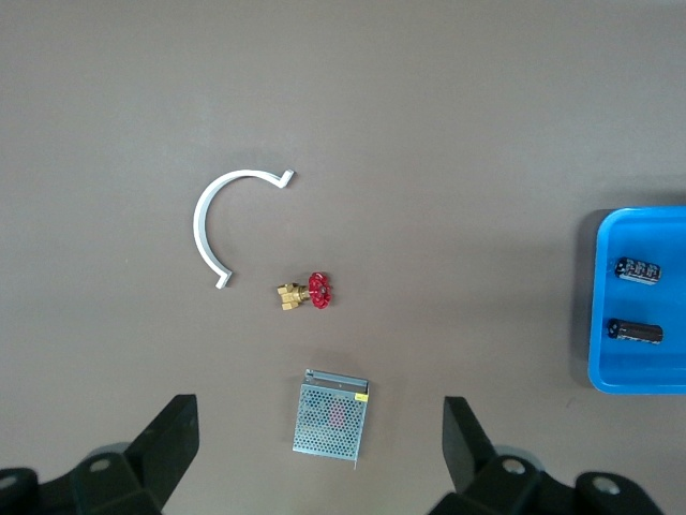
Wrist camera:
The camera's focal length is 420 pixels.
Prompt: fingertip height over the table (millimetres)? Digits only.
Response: 451

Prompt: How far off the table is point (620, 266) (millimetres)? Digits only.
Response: 25

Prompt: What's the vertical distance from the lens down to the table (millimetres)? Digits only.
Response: 604

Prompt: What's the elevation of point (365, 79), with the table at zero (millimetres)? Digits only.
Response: 0

